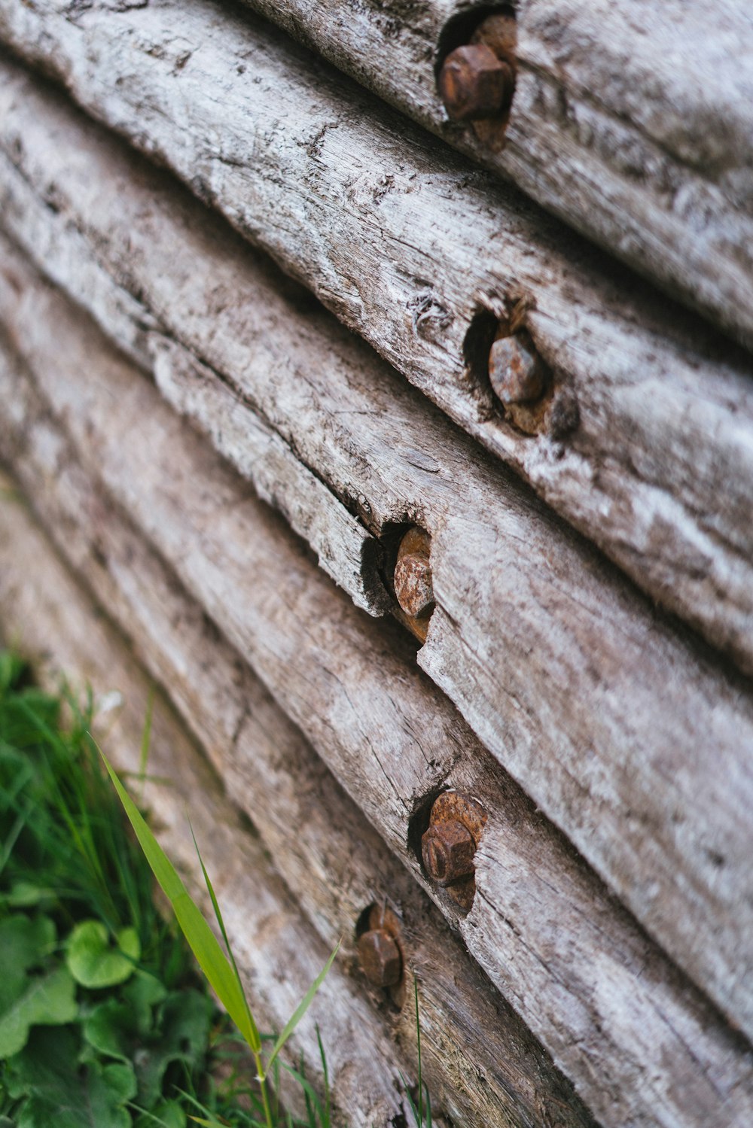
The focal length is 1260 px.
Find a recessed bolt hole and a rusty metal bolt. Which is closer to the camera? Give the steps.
Recessed bolt hole: pixel (479, 71), depth ≈ 41.3 cm
Rusty metal bolt: pixel (414, 574), depth ≈ 47.8 cm
Comparison: 41.3 < 47.8
Closer to the camera: recessed bolt hole
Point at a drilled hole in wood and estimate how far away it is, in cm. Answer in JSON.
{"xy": [515, 377], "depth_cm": 42.0}
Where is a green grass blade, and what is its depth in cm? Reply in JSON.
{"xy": [190, 918], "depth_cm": 44.8}
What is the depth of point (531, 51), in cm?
39.7
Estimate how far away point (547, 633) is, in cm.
42.1
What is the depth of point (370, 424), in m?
0.506
